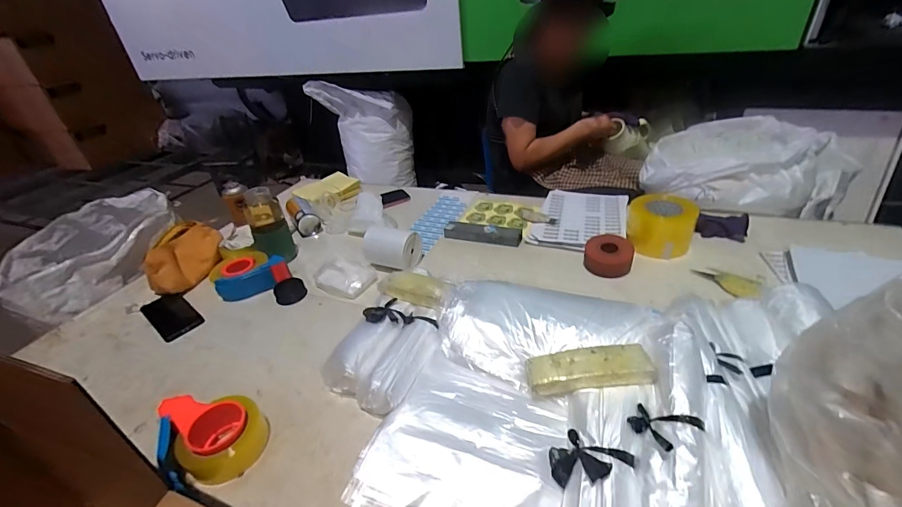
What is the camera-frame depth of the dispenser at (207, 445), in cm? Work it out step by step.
Edges: (159, 416), (266, 416)
Actual size parallel to the image plane ≈ 16.1 cm
Size in the image = 266 - 159 = 107 px
Focal length ≈ 390 px
Depth = focal length * actual size / size in the image = 390 * 16.1 / 107 = 58.7 cm
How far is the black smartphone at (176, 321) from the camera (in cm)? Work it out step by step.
Edges: (159, 297), (188, 332)
Actual size parallel to the image plane ≈ 10.1 cm
Size in the image = sqrt((188 - 159)^2 + (332 - 297)^2) = 45 px
Depth = focal length * actual size / size in the image = 390 * 10.1 / 45 = 87.5 cm
